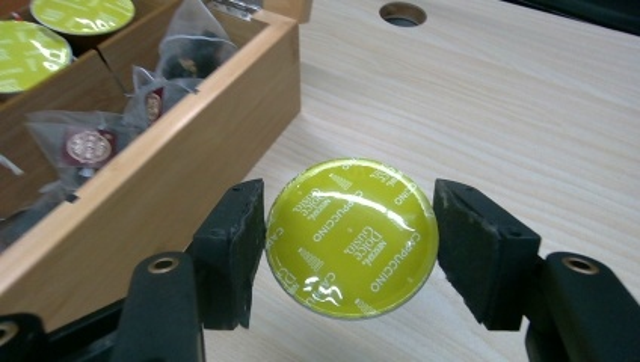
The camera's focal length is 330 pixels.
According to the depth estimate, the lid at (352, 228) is 88 mm from the camera.
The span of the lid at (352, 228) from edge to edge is 46 mm.
